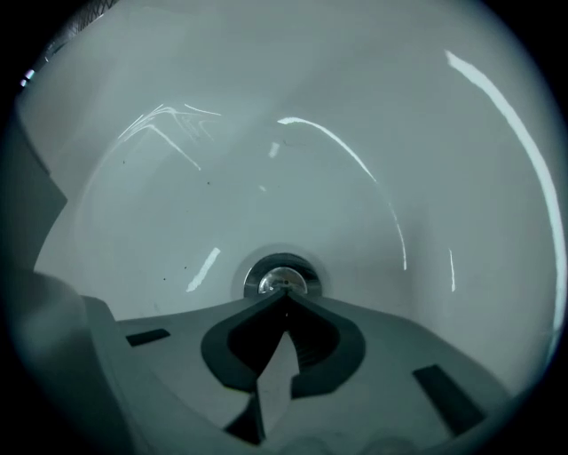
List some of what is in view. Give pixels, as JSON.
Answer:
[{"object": "chrome drain stopper", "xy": [280, 276]}]

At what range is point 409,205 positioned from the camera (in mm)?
116
